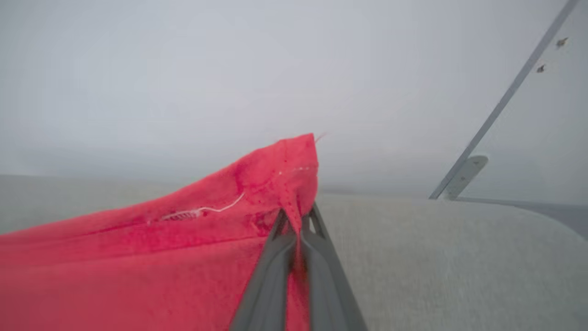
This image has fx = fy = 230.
The depth of point x=497, y=297 is 23 cm.
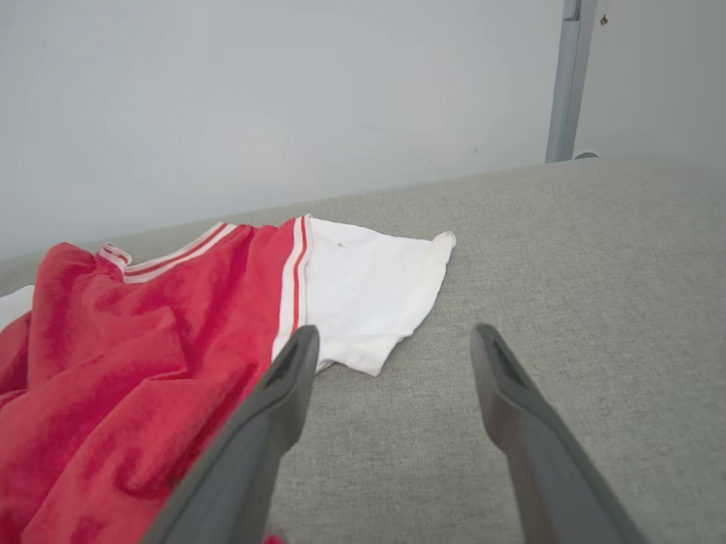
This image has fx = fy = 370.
The depth of point x=461, y=479 is 17 cm.
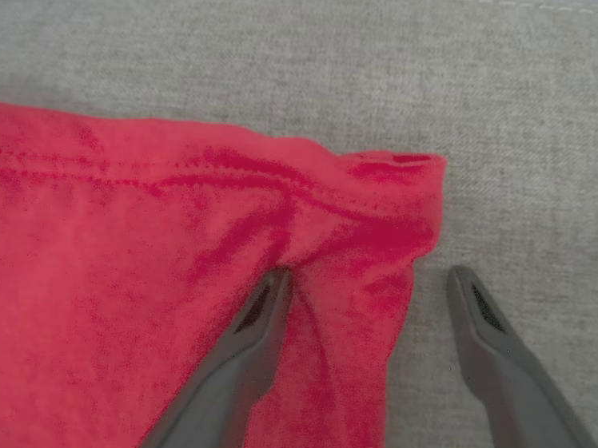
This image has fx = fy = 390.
The depth of point x=568, y=262 is 11 cm.
